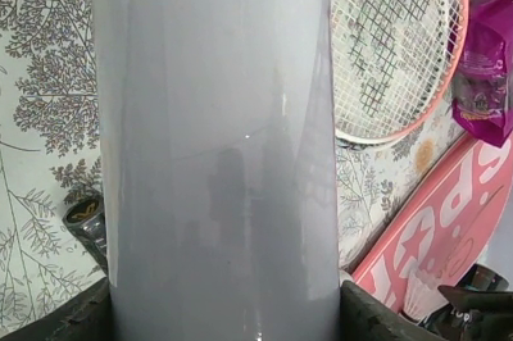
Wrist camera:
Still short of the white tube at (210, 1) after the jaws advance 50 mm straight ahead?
no
